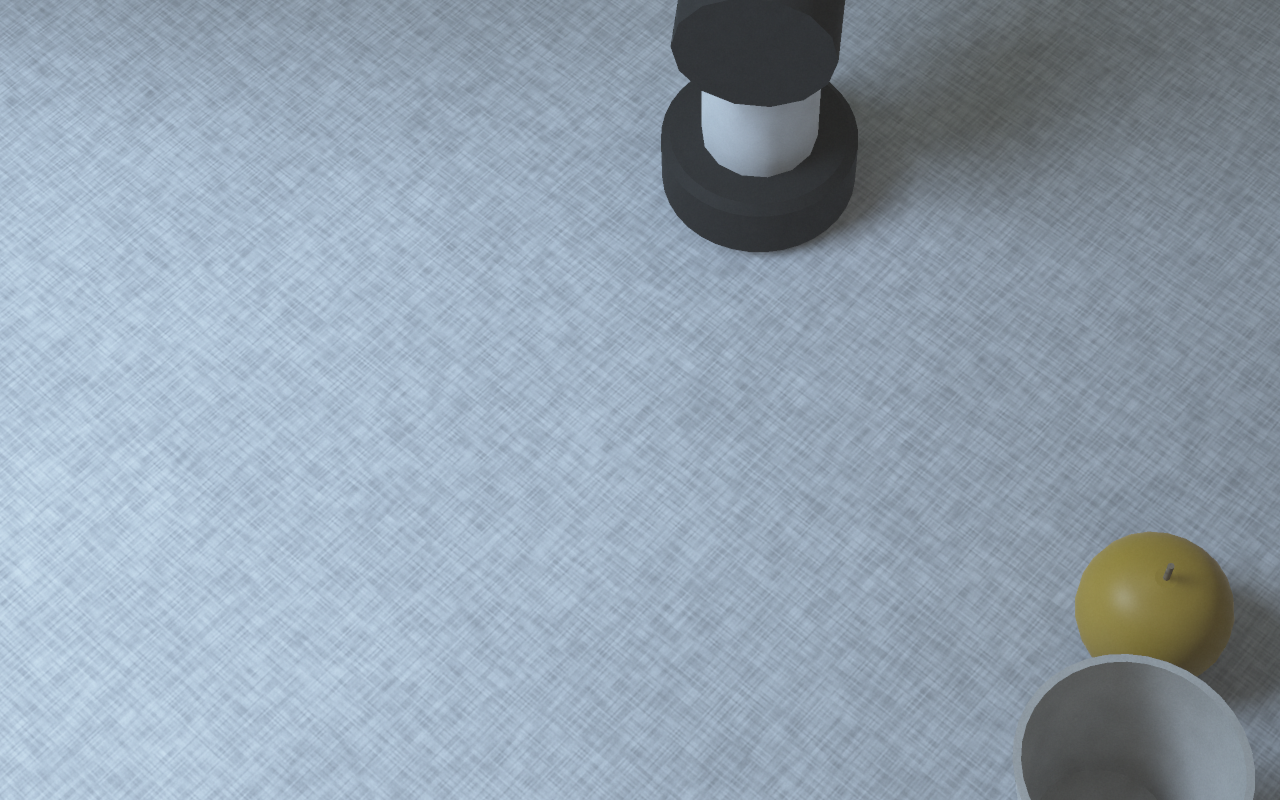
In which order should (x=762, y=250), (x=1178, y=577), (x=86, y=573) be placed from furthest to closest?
(x=762, y=250), (x=86, y=573), (x=1178, y=577)

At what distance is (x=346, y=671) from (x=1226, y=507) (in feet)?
1.199

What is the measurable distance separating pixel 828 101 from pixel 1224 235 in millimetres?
185

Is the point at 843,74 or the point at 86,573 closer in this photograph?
the point at 86,573

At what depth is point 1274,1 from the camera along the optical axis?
3.448 feet

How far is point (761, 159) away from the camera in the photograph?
954mm

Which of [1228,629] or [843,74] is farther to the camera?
[843,74]

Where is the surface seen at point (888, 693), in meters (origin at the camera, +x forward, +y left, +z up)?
(0.878, -0.098, -0.116)

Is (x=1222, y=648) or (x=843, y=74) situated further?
(x=843, y=74)

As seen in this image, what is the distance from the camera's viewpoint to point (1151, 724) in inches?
32.41

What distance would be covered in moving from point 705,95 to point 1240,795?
1.191ft

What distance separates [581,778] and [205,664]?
160 mm

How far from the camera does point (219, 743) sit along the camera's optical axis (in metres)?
0.876

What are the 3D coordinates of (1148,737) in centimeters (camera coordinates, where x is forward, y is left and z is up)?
(83.0, -19.0, -12.6)

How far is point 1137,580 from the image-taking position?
840mm

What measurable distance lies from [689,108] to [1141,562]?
291 mm

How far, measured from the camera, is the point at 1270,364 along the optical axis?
950mm

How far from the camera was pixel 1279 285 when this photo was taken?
970mm

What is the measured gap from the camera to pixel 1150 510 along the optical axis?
916 mm

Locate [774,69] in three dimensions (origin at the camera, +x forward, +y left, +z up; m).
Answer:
(0.884, -0.053, 0.131)

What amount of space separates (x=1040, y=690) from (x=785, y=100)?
26.2 centimetres

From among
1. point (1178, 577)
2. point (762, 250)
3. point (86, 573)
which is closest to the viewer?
point (1178, 577)

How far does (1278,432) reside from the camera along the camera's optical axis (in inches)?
36.73
